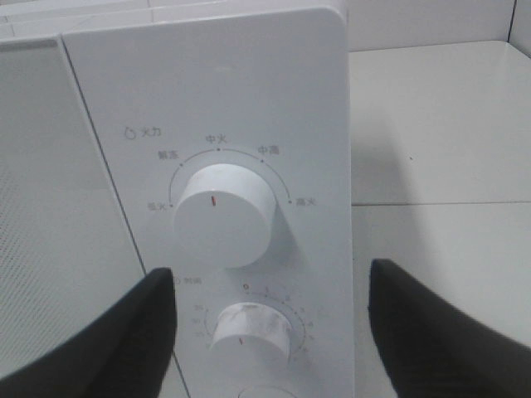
The real-world width of the round button located at <227, 203> is close to 1.3 inches.
The estimated depth of the round button located at <227, 203> from the camera is 5.5 inches.
